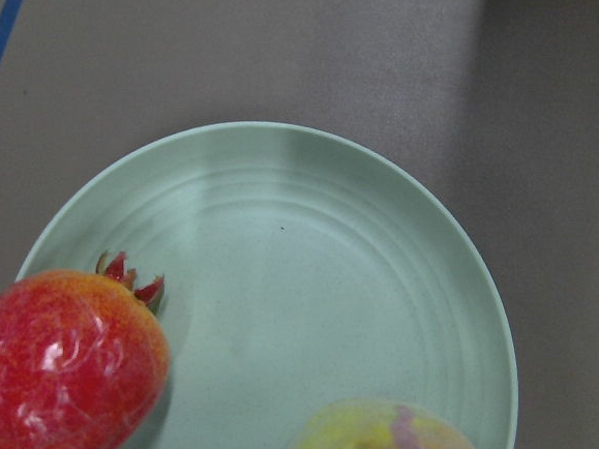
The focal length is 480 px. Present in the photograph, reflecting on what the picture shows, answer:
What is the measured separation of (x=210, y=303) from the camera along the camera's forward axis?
0.236 meters

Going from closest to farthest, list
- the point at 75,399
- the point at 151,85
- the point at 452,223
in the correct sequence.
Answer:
the point at 75,399, the point at 452,223, the point at 151,85

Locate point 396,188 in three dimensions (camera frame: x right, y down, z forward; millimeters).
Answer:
(45, -17, 224)

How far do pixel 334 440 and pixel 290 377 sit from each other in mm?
58

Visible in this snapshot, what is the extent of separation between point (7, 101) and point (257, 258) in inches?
6.53

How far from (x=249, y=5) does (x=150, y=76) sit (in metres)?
0.068

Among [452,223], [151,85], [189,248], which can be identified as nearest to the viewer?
[452,223]

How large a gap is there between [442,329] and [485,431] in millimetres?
47

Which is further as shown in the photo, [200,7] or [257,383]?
[200,7]

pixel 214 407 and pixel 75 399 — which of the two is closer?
pixel 75 399

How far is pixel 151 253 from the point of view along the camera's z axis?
23.8 centimetres

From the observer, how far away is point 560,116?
0.251 metres

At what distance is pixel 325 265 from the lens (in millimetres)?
237

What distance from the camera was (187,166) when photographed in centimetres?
23.4

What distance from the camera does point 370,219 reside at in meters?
0.234

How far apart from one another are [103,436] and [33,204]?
0.140 metres

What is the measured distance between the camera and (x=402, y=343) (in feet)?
0.750

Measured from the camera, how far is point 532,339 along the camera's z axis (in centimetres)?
23.4

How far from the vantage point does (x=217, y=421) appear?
22.8cm

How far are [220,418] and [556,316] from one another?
17.1 cm

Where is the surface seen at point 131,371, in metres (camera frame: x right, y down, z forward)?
(-0.063, 0.055, 0.177)

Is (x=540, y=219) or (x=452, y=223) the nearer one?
(x=452, y=223)

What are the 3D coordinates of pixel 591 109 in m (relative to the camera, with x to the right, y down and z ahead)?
(0.152, -0.060, 0.251)
